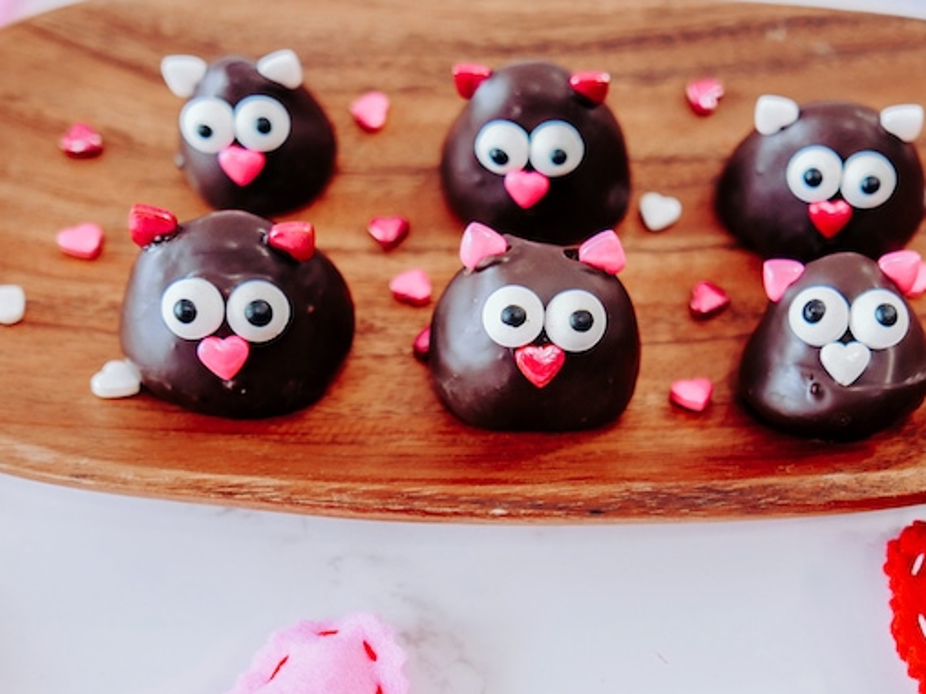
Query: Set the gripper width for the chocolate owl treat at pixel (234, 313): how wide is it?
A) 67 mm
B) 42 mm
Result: B
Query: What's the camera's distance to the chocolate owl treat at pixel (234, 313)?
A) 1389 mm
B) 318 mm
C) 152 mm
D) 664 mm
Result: B
